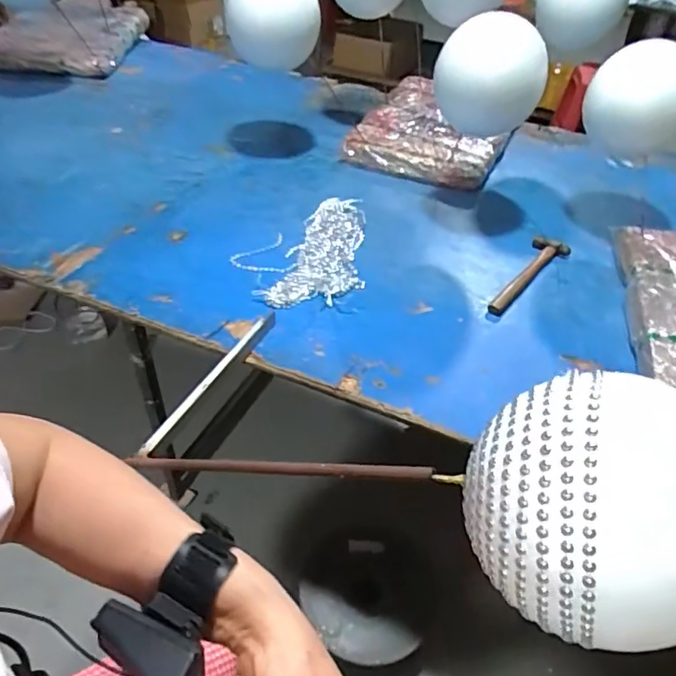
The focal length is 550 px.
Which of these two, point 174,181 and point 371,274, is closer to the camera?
point 371,274

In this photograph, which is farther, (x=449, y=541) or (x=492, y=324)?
(x=449, y=541)

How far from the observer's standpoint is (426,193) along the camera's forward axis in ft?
4.476

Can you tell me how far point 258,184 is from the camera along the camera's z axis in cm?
138.3

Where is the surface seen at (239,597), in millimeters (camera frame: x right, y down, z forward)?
(-59, 154, 317)

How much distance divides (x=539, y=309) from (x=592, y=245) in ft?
0.975

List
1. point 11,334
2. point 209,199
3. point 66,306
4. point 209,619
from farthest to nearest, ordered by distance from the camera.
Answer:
point 11,334 > point 66,306 > point 209,199 > point 209,619

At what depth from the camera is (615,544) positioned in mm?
322

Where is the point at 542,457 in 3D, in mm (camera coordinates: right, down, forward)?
(134, 79, 358)

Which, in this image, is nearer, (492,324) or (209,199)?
(492,324)

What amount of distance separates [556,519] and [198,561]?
22.3cm

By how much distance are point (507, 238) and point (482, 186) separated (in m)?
0.239

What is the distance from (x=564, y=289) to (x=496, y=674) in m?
0.828

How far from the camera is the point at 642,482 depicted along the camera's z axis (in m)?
0.327

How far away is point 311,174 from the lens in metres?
1.420

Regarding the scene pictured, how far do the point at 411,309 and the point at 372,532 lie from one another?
0.528 meters

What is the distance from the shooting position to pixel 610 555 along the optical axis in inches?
12.71

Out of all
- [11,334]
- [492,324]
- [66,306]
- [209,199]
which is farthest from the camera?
[11,334]

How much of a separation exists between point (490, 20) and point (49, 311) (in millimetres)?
1877

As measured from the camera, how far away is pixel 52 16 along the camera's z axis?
2.202 metres

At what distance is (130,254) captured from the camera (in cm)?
113.5

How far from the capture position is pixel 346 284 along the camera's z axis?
1036 millimetres

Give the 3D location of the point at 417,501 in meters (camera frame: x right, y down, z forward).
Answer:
(0.174, 0.360, 1.185)
